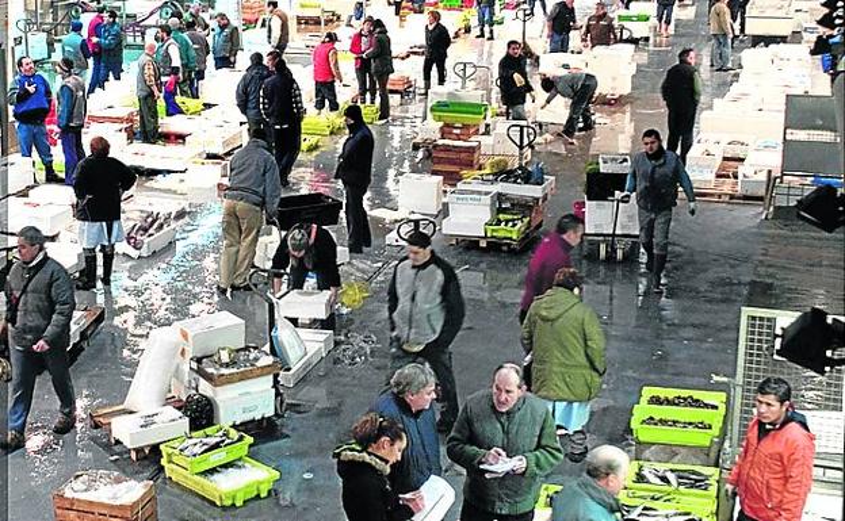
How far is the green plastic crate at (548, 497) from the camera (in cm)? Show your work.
Edges: (535, 508), (562, 484)
Real size ≈ 20.4 cm
Size in the image = √((562 - 535)² + (508 - 484)²) = 36 px
Focal length ≈ 1470 px
Distance = focal length · real size / size in the image = 1470 · 20.4 / 36 = 833.0 cm
